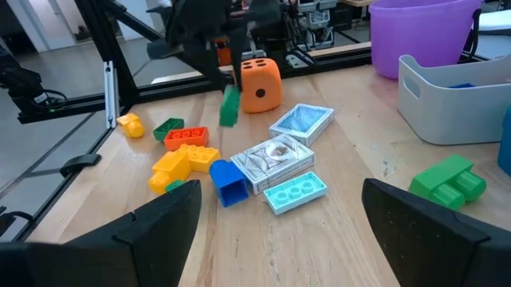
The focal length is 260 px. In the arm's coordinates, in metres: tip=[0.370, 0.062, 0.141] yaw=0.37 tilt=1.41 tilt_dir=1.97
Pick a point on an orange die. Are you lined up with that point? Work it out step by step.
Orange die: pixel (260, 86)
Spot straight below the gripper: below the picture
Offset right in the picture ≈ -0.018 m
Offset up in the picture ≈ 0.350 m
Picture right, in the arm's axes = (cos(yaw), sin(yaw)) = (cos(0.37), sin(0.37)) = (0.932, 0.362)
Picture up, in the arm's axes = (-sin(yaw), cos(yaw)) = (-0.362, 0.932)
Move = offset right × picture right + offset up × picture up = -0.018 × (0.932, 0.362) + 0.350 × (-0.362, 0.932) = (-0.143, 0.320) m
Goal = tip + move = (0.370, 0.062) + (-0.143, 0.320) = (0.227, 0.382) m
Length of the move = √((-0.143)² + 0.320²) = 0.350 m
Lined up (within 0.02 m)? 0.350 ≥ 0.02, so no
